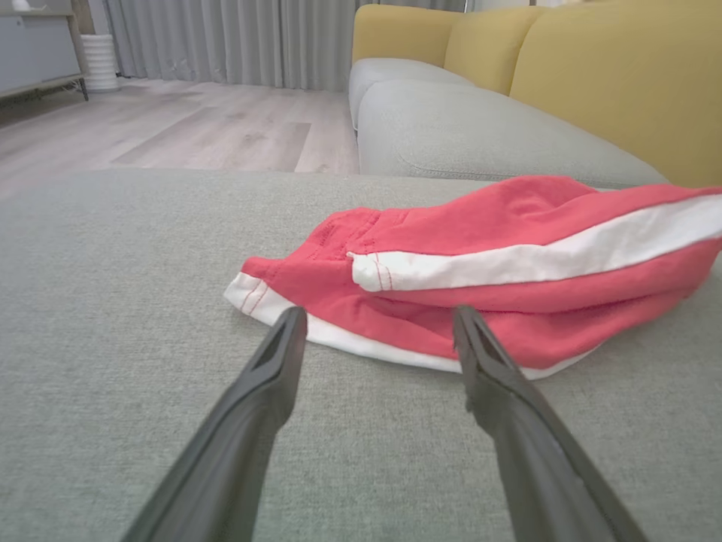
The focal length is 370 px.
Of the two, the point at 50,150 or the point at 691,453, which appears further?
the point at 50,150

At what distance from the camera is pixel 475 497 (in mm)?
138

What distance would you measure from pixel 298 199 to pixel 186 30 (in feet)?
12.208

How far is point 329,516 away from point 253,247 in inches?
7.21

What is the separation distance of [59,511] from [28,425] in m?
0.045

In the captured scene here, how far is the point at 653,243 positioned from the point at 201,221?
1.006ft

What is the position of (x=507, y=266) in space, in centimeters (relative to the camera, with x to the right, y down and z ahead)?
(7.6, -0.2, 18.7)

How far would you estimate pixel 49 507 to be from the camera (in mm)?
129

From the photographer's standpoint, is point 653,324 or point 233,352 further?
point 653,324

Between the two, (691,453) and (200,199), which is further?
(200,199)

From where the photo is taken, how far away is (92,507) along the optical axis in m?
0.130

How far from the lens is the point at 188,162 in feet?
5.029

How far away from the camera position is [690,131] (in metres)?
0.679

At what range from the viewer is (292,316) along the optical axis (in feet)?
0.323

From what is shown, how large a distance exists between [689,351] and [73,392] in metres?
0.323

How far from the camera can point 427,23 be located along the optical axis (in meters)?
2.434

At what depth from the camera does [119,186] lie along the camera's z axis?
37.0 cm

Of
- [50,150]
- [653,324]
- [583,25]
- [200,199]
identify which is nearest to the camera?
[653,324]

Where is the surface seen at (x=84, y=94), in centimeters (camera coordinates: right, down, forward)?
(-178.0, -113.8, 242.5)

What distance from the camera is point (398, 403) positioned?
0.167 metres

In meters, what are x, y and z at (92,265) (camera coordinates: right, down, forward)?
(-0.174, -0.004, 0.243)

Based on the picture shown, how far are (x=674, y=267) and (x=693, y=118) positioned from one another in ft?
2.432

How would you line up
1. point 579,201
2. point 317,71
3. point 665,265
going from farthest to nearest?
point 317,71, point 579,201, point 665,265
